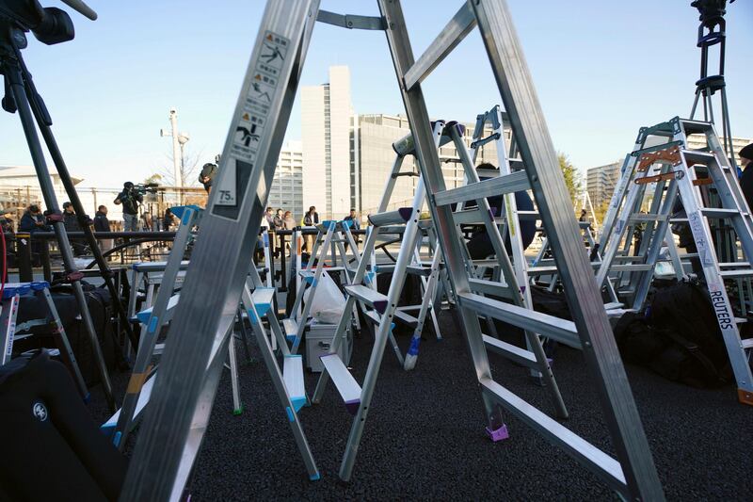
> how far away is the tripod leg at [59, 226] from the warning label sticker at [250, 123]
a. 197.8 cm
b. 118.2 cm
b. 118.2 cm
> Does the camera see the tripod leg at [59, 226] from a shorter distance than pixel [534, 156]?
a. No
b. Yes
a. No
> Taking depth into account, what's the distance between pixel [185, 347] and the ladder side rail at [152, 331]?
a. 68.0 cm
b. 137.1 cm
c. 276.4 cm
a. 68.0 cm
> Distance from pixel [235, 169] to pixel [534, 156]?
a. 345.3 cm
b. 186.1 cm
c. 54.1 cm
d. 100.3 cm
c. 54.1 cm
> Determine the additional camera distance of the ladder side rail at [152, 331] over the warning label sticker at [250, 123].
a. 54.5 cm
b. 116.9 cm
a. 54.5 cm
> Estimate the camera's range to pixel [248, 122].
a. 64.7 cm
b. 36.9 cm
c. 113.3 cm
a. 64.7 cm
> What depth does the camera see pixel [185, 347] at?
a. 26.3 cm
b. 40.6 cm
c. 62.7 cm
c. 62.7 cm
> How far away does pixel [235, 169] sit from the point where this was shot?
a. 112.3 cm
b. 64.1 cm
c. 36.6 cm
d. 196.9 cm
b. 64.1 cm
